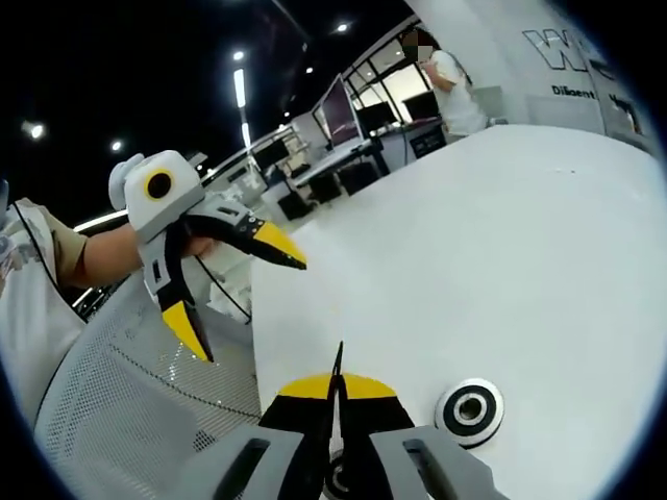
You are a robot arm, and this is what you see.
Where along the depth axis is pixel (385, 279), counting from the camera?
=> roughly 243 mm
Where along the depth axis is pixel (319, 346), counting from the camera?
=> roughly 207 mm
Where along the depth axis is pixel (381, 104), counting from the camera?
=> roughly 2008 mm
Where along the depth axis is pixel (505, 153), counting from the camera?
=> roughly 373 mm
